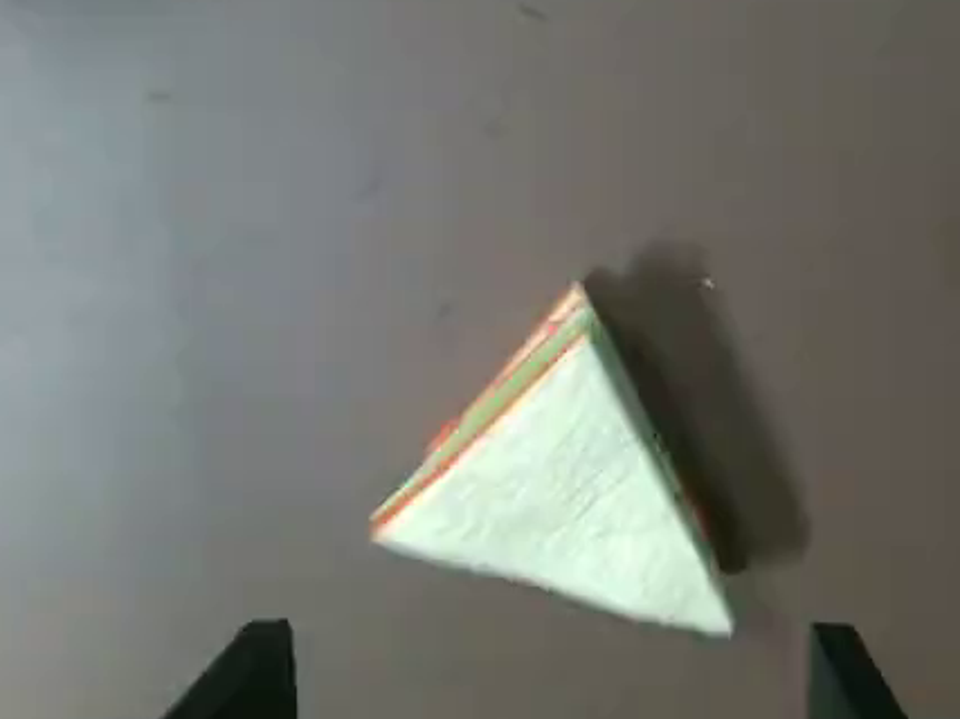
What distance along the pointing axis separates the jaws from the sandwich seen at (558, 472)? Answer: approximately 15.1 centimetres
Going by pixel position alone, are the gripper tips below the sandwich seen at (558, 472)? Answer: yes
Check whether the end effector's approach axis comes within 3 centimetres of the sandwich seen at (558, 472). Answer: yes
